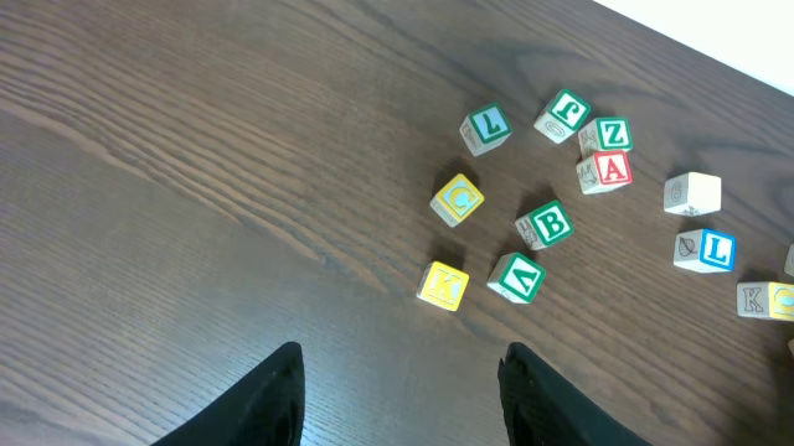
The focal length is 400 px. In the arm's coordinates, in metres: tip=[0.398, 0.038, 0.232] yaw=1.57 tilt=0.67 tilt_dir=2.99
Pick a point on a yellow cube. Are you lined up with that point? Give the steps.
Yellow cube: pixel (444, 280)
Where the gripper would land if lowered vertically: (365, 323)
Gap right in the image ≈ 0.059 m
Gap up in the image ≈ 0.033 m
Image right, in the arm's axes = (cos(yaw), sin(yaw)) = (cos(1.57), sin(1.57)) = (0.001, 1.000)
Image up, in the arm's axes = (-sin(yaw), cos(yaw)) = (-1.000, 0.001)
Move = gap right · image right + gap up · image up = 0.059 · (0.001, 1.000) + 0.033 · (-1.000, 0.001) = (-0.033, 0.059) m
New position = tip + move = (0.398, 0.038) + (-0.033, 0.059) = (0.365, 0.097) m
Distance to move = √((-0.033)² + 0.059²) = 0.068 m
Lined up (within 0.02 m)? 0.068 ≥ 0.02, so no
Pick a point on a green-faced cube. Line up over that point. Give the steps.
Green-faced cube: pixel (486, 130)
Where the gripper would land if lowered vertically: (365, 323)
Gap right in the image ≈ 0.095 m
Gap up in the image ≈ 0.157 m
Image right, in the arm's axes = (cos(yaw), sin(yaw)) = (cos(1.57), sin(1.57)) = (0.001, 1.000)
Image up, in the arm's axes = (-sin(yaw), cos(yaw)) = (-1.000, 0.001)
Move = gap right · image right + gap up · image up = 0.095 · (0.001, 1.000) + 0.157 · (-1.000, 0.001) = (-0.157, 0.095) m
New position = tip + move = (0.398, 0.038) + (-0.157, 0.095) = (0.241, 0.133) m
Distance to move = √((-0.157)² + 0.095²) = 0.184 m
Lined up before the move (within 0.02 m)? 0.184 ≥ 0.02, so no
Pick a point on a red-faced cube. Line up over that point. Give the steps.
Red-faced cube: pixel (604, 169)
Where the gripper would land if lowered vertically: (365, 323)
Gap right in the image ≈ 0.197 m
Gap up in the image ≈ 0.128 m
Image right, in the arm's axes = (cos(yaw), sin(yaw)) = (cos(1.57), sin(1.57)) = (0.001, 1.000)
Image up, in the arm's axes = (-sin(yaw), cos(yaw)) = (-1.000, 0.001)
Move = gap right · image right + gap up · image up = 0.197 · (0.001, 1.000) + 0.128 · (-1.000, 0.001) = (-0.128, 0.197) m
New position = tip + move = (0.398, 0.038) + (-0.128, 0.197) = (0.270, 0.235) m
Distance to move = √((-0.128)² + 0.197²) = 0.235 m
Lined up before the move (within 0.02 m)? 0.235 ≥ 0.02, so no
